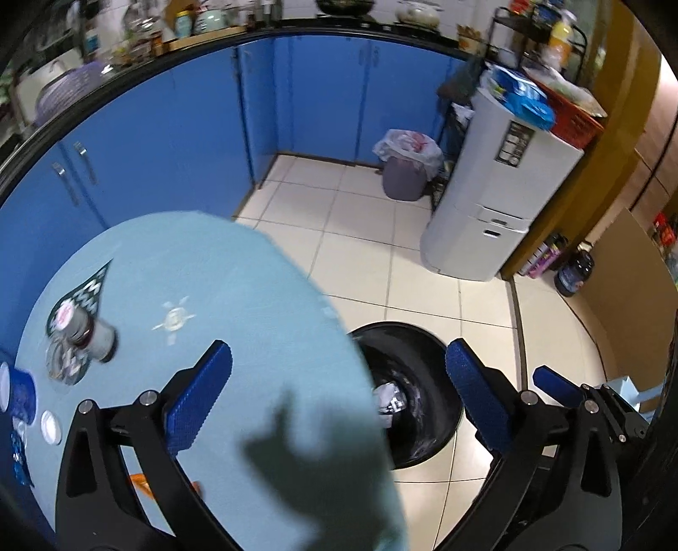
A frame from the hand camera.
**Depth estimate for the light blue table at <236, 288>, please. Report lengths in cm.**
That's 24.4 cm.

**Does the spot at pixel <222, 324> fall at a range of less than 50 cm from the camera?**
Yes.

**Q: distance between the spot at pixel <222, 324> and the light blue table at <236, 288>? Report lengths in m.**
That's roughly 0.039 m.

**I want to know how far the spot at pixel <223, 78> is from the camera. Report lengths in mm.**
664 mm from the camera.

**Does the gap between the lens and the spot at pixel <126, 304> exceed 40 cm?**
No.

